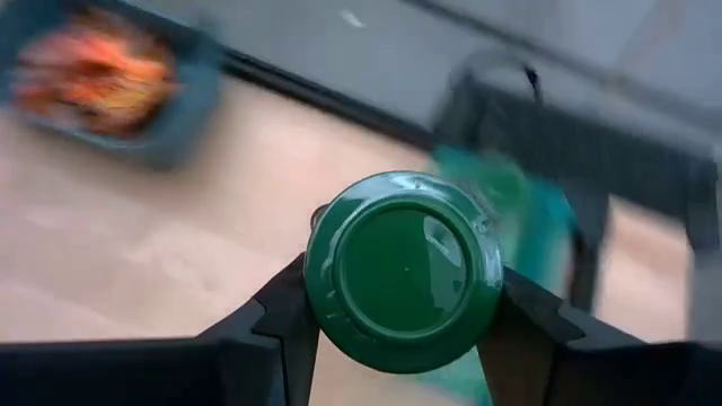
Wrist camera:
<question>distance from camera to the spot at (368,354)? No need to be exact. Spell it out.</question>
<answer>eight centimetres</answer>
<question>Let me know the depth of the spot at (698,104). No need to be exact. Spell it out.</question>
<answer>forty-six centimetres</answer>
<question>Estimate the distance that separates the spot at (609,134) and the spot at (671,50). No need to be exact. Spell it out.</question>
<answer>nineteen centimetres</answer>
<question>What's the additional depth of the spot at (671,50) compared with the spot at (659,308)? No need to be exact. Spell it out.</question>
<answer>twelve centimetres</answer>
<question>What's the camera's distance to the spot at (309,49)? No need to be exact. Spell it out.</question>
<answer>forty centimetres</answer>
<question>Find out if the spot at (609,134) is farther than 30 centimetres from the camera
Yes or no?</question>
<answer>yes</answer>
<question>What's the camera depth reading for the spot at (85,37)? No need to be exact. Spell it out.</question>
<answer>thirty-two centimetres</answer>
<question>how far is it the spot at (368,354) to the spot at (659,308)
No need to be exact. Spell it out.</question>
<answer>forty-two centimetres</answer>
